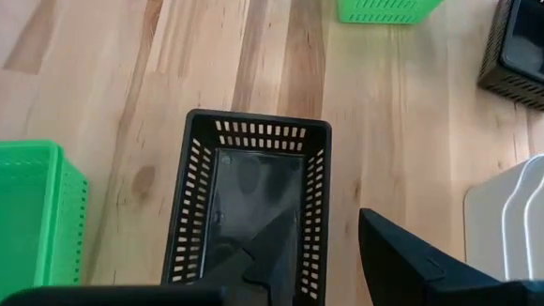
Q: Camera view: the green basket at pixel (49, 249) left or right of the gripper?
A: The green basket at pixel (49, 249)? left.
Q: What move do the gripper fingers need, in their own frame, to reach the black basket at pixel (536, 27)?
A: Approximately 0.265 meters to the right, 0.087 meters up and 0.297 meters forward.
Q: What forward distance along the gripper's axis separates the fingertips from the green basket at pixel (49, 249)?
A: Still 0.072 meters.
Q: In the wrist-mounted camera's picture, how far above or below the tool's aim does the green basket at pixel (49, 249) appear?
A: Target offset 0.062 meters down.
